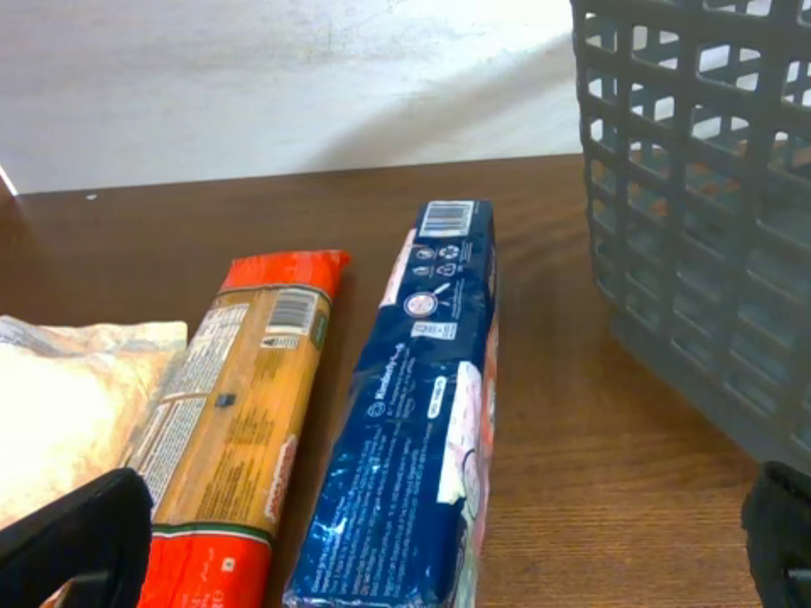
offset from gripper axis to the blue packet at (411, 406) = left: 25 mm, down: 68 mm
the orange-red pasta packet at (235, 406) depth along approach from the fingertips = 174 mm
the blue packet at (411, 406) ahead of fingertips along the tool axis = 118 mm
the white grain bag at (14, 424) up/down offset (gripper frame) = down: 106 mm
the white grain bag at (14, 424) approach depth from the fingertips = 152 mm
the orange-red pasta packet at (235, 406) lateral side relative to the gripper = left
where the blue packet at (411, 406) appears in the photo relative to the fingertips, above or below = above
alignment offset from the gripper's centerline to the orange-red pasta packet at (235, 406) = left: 129 mm, down: 110 mm
